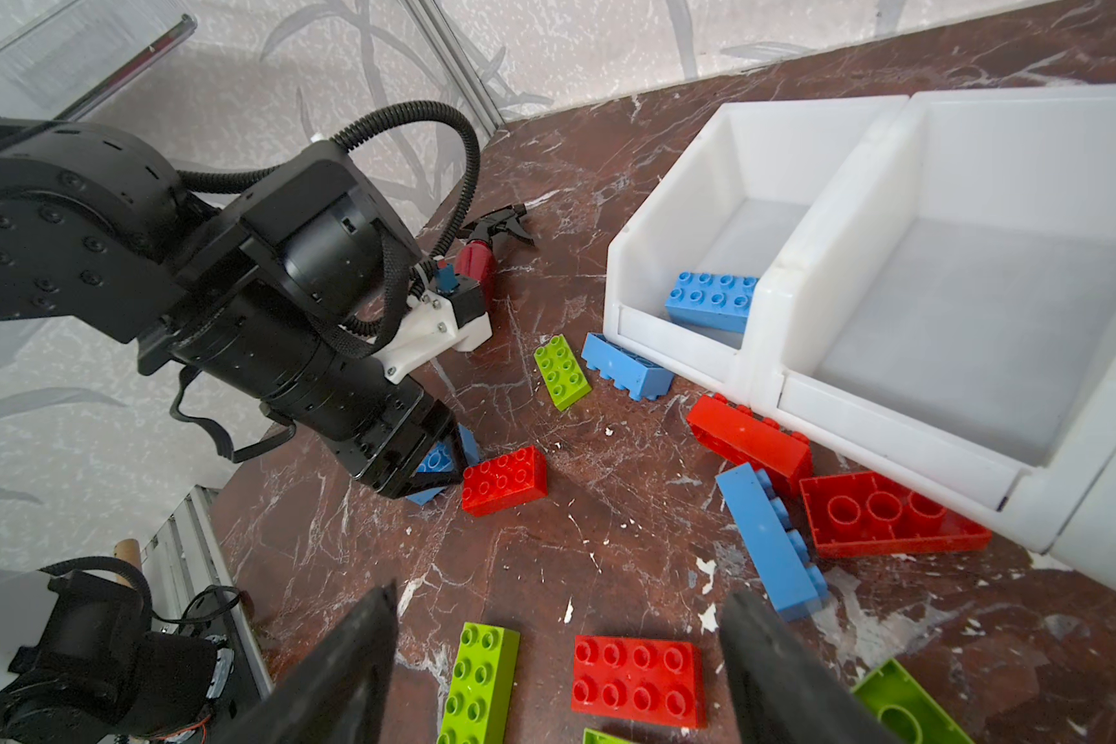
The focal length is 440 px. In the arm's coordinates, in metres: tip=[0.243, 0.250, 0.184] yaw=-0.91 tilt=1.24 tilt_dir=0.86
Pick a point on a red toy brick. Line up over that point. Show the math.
Red toy brick: pixel (635, 677)
Where the gripper would land: (729, 693)
Offset right in the image ≈ -0.040 m
Offset up in the image ≈ 0.007 m
Image right, in the arm's axes = (cos(yaw), sin(yaw)) = (cos(-0.91), sin(-0.91)) = (0.614, -0.790)
Image up, in the arm's axes = (-sin(yaw), cos(yaw)) = (0.790, 0.614)
Move = offset right · image right + offset up · image up = -0.040 · (0.614, -0.790) + 0.007 · (0.790, 0.614) = (-0.019, 0.036) m
Goal = tip + move = (0.243, 0.250) + (-0.019, 0.036) = (0.224, 0.286) m
Length of the move = √((-0.019)² + 0.036²) = 0.041 m
Already lined up (within 0.02 m)? 0.041 ≥ 0.02, so no
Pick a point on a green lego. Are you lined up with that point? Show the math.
Green lego: pixel (475, 710)
Where the gripper would land: (729, 693)
Offset right in the image ≈ -0.135 m
Offset up in the image ≈ -0.001 m
Image right, in the arm's axes = (cos(yaw), sin(yaw)) = (cos(-0.91), sin(-0.91)) = (0.614, -0.790)
Image up, in the arm's axes = (-sin(yaw), cos(yaw)) = (0.790, 0.614)
Move = offset right · image right + offset up · image up = -0.135 · (0.614, -0.790) + (-0.001) · (0.790, 0.614) = (-0.084, 0.106) m
Goal = tip + move = (0.243, 0.250) + (-0.084, 0.106) = (0.159, 0.356) m
Length of the move = √((-0.084)² + 0.106²) = 0.135 m
Lined up (within 0.02 m)? 0.135 ≥ 0.02, so no
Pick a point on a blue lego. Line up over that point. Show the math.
Blue lego: pixel (795, 583)
Where the gripper would land: (729, 693)
Offset right in the image ≈ 0.044 m
Offset up in the image ≈ 0.033 m
Image right, in the arm's axes = (cos(yaw), sin(yaw)) = (cos(-0.91), sin(-0.91)) = (0.614, -0.790)
Image up, in the arm's axes = (-sin(yaw), cos(yaw)) = (0.790, 0.614)
Move = offset right · image right + offset up · image up = 0.044 · (0.614, -0.790) + 0.033 · (0.790, 0.614) = (0.053, -0.014) m
Goal = tip + move = (0.243, 0.250) + (0.053, -0.014) = (0.296, 0.236) m
Length of the move = √(0.053² + (-0.014)²) = 0.055 m
Already lined up (within 0.02 m)? 0.055 ≥ 0.02, so no
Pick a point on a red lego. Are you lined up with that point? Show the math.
Red lego: pixel (506, 481)
Where the gripper would land: (729, 693)
Offset right in the image ≈ -0.122 m
Offset up in the image ≈ 0.124 m
Image right, in the arm's axes = (cos(yaw), sin(yaw)) = (cos(-0.91), sin(-0.91)) = (0.614, -0.790)
Image up, in the arm's axes = (-sin(yaw), cos(yaw)) = (0.790, 0.614)
Move = offset right · image right + offset up · image up = -0.122 · (0.614, -0.790) + 0.124 · (0.790, 0.614) = (0.023, 0.173) m
Goal = tip + move = (0.243, 0.250) + (0.023, 0.173) = (0.266, 0.423) m
Length of the move = √(0.023² + 0.173²) = 0.175 m
Lined up (within 0.02 m)? 0.175 ≥ 0.02, so no
